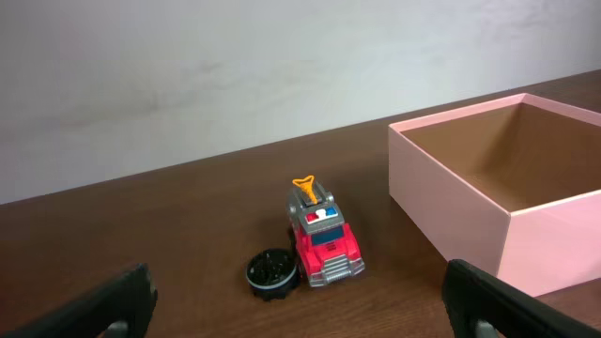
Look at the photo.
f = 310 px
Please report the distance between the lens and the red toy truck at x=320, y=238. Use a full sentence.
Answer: Along the camera's viewing axis, the red toy truck at x=320, y=238 is 28.6 cm out.
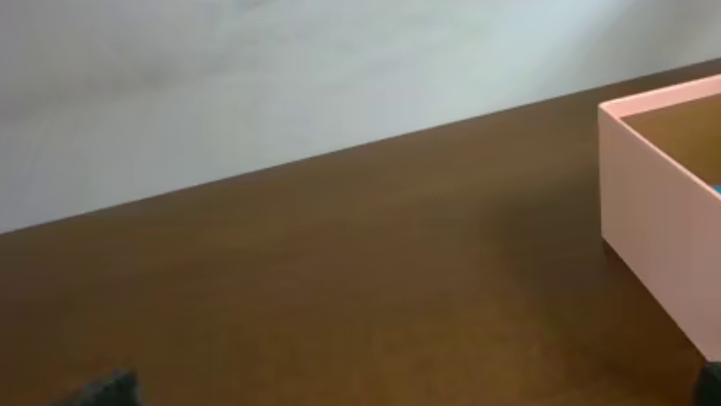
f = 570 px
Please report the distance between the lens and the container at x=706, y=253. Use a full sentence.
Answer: Along the camera's viewing axis, the container at x=706, y=253 is 26.1 cm out.
